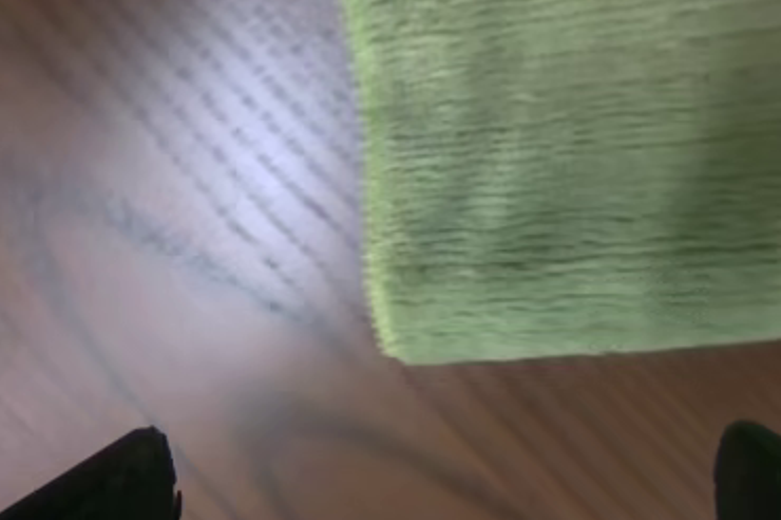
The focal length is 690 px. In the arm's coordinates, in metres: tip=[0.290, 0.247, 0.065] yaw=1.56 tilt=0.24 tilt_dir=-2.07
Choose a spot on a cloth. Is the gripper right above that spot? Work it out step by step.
Cloth: at (737, 62)
Spot straight below the gripper: (500, 275)
Error right in the image ≈ 0.046 m
Error up in the image ≈ 0.053 m
Image right, in the arm's axes = (cos(yaw), sin(yaw)) = (cos(1.56), sin(1.56)) = (0.011, 1.000)
Image up, in the arm's axes = (-sin(yaw), cos(yaw)) = (-1.000, 0.011)
Move = error right × image right + error up × image up = 0.046 × (0.011, 1.000) + 0.053 × (-1.000, 0.011) = (-0.052, 0.047) m
New position = tip + move = (0.290, 0.247) + (-0.052, 0.047) = (0.238, 0.294) m
Length of the move = √((-0.052)² + 0.047²) = 0.070 m
Lined up (within 0.02 m)? 0.070 ≥ 0.02, so no
